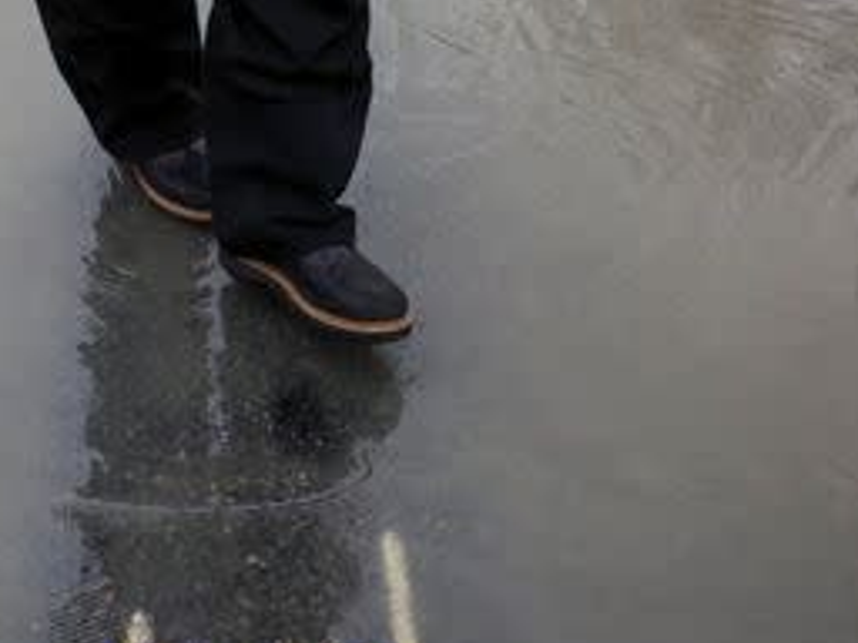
Input: Determine whether the black leather shoe located at <333, 293> is narrower than 0.04 m. Return JSON.
Output: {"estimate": false}
